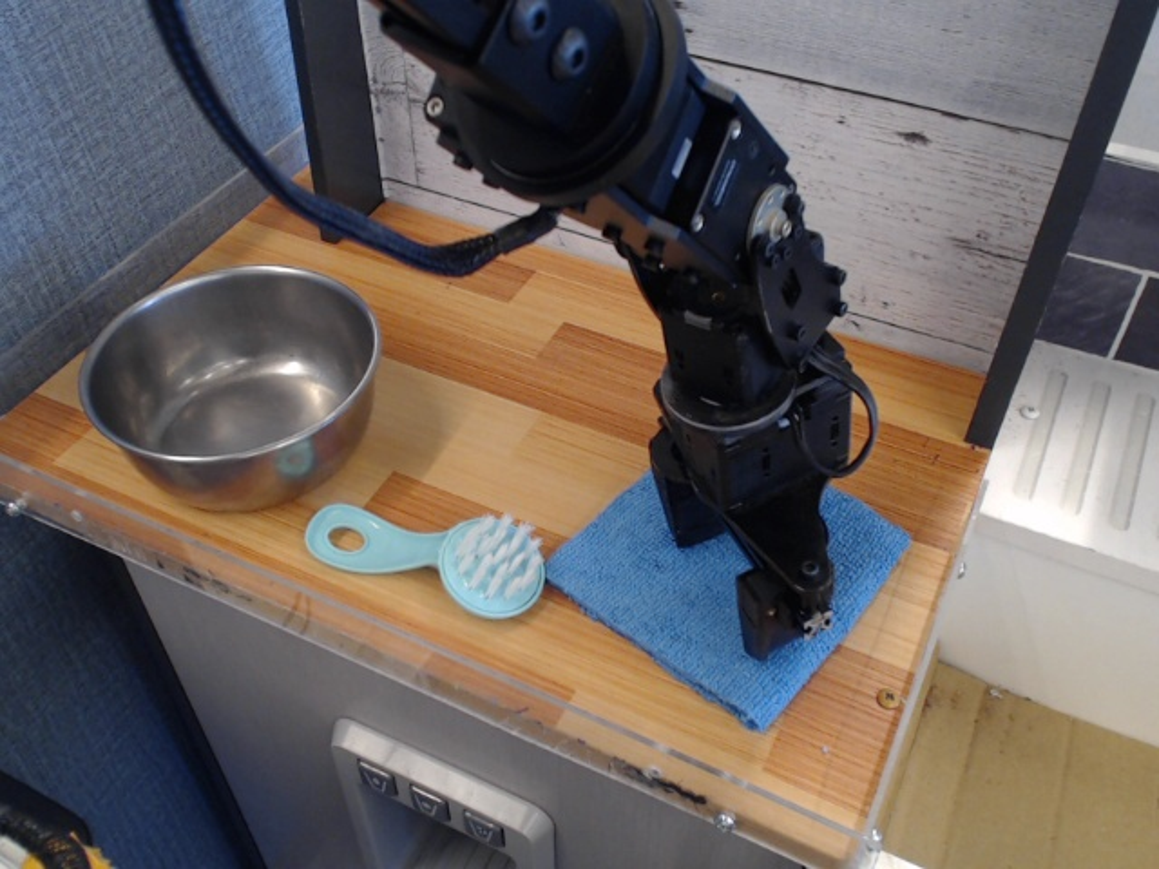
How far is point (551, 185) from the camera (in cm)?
21.4
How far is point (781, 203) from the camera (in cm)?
27.7
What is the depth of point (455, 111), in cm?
23.5
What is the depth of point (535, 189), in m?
0.21
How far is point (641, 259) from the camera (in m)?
0.28
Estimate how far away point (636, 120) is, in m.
0.21
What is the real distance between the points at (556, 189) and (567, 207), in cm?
4.3
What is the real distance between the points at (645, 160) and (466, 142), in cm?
3.8
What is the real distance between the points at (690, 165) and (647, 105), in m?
0.04
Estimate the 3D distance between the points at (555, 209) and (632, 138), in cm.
6.1
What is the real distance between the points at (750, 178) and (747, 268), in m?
0.02
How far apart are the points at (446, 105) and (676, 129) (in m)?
0.05
